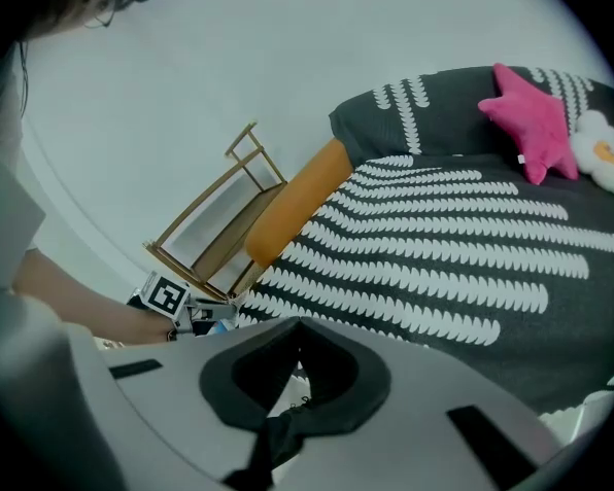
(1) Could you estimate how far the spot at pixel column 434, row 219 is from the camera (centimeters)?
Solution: 28.0 cm
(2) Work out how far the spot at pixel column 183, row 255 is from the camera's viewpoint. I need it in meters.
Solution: 0.736 m
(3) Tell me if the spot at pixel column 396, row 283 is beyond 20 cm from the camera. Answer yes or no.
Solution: Yes
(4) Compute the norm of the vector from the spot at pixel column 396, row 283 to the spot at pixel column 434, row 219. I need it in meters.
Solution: 0.172 m
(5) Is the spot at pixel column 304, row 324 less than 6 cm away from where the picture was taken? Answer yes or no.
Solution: No
